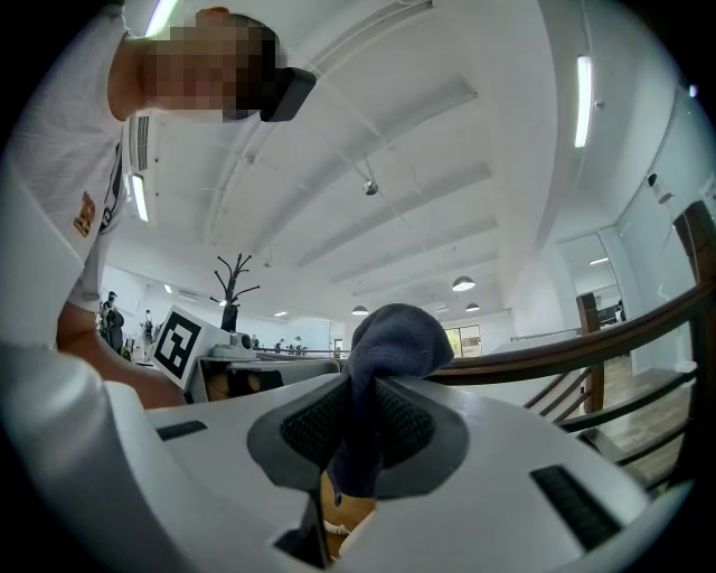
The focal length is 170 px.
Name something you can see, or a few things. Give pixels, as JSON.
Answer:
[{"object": "cloth", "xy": [386, 335]}]

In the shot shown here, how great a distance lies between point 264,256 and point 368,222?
3624mm

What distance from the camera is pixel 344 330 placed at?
25.396 feet

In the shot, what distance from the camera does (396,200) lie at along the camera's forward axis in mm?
3736

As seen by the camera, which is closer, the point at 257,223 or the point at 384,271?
the point at 257,223

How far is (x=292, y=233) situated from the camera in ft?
15.234

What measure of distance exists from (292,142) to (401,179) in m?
2.237

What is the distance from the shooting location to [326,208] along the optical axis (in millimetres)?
3904

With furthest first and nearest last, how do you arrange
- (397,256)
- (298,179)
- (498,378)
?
(397,256) > (298,179) > (498,378)

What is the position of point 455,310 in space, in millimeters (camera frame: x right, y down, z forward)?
(4587, 961, 7582)

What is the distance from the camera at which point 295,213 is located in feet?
11.874

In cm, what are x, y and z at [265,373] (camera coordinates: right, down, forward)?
(-8.7, 7.5, 13.3)

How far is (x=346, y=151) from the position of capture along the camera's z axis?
252.9cm

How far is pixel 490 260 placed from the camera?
5.222m

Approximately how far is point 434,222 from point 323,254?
352.0 cm

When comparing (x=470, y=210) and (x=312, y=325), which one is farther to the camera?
(x=312, y=325)

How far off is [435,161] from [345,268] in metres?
4.583

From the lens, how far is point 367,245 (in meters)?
5.223
